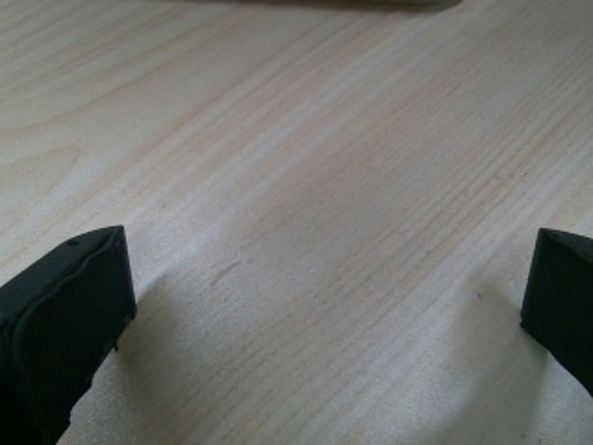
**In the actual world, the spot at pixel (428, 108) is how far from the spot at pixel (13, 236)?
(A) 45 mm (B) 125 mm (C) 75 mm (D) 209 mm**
(B) 125 mm

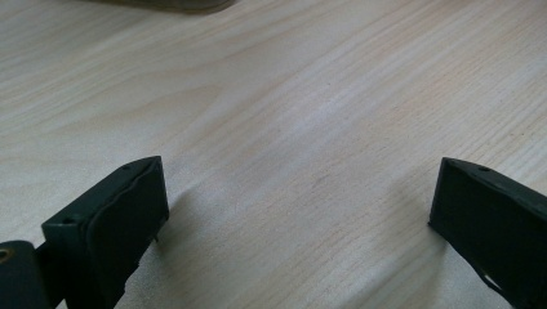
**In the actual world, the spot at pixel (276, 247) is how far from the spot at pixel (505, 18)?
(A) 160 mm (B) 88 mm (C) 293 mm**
(A) 160 mm

